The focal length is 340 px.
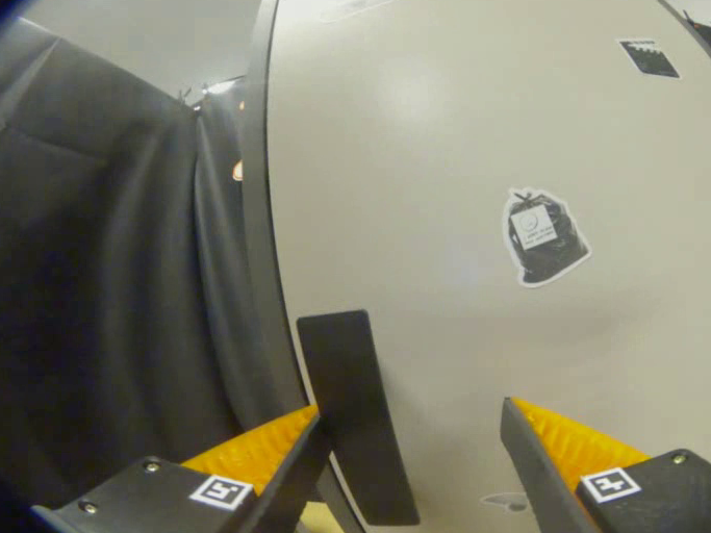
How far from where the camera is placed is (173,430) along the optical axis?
1.909 feet

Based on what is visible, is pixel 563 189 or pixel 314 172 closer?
pixel 563 189

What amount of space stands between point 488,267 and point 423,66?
0.127 metres

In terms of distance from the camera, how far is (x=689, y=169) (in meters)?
0.113

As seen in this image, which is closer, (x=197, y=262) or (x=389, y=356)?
(x=389, y=356)

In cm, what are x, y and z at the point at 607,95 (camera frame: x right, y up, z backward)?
(13.1, 11.2, -12.6)

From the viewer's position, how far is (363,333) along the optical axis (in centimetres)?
12.2

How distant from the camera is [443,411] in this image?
147 millimetres

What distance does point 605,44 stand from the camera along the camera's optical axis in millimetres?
124

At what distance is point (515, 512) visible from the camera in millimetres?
136

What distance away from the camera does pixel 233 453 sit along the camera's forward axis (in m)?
0.096

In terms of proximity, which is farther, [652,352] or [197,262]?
[197,262]

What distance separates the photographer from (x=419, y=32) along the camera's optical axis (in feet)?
0.499

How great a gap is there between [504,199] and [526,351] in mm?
82

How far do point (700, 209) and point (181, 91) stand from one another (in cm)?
125.0

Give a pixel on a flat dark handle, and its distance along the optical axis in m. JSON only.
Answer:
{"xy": [357, 415], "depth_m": 0.122}

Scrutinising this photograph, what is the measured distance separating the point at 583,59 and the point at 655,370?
0.681 ft

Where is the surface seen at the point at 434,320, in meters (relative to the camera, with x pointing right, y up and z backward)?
(0.035, -0.028, -0.148)

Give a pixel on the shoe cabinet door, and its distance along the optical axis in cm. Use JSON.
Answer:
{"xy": [439, 162], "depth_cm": 14.8}
